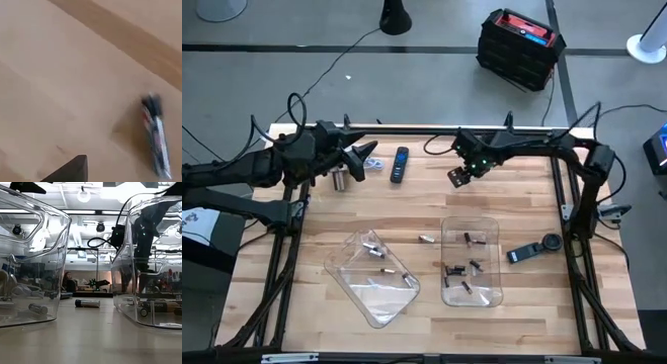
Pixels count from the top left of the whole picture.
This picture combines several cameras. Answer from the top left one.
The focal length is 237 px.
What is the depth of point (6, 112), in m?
0.147
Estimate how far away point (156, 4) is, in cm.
12.6
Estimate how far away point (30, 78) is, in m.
0.142
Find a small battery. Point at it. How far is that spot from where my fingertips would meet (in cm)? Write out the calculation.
Where the fingertips would meet: pixel (140, 164), depth ≈ 10.9 cm
Small battery: pixel (156, 141), depth ≈ 13.3 cm
Forward = object depth - fingertip depth = 13.3 - 10.9 = 2.4 cm
Right of the fingertips ≈ 1.1 cm
Down from the fingertips ≈ -0.9 cm
Straight-line distance = √(forward² + right² + down²) = √(2.4² + 1.1² + (-0.9)²) = 2.8 cm
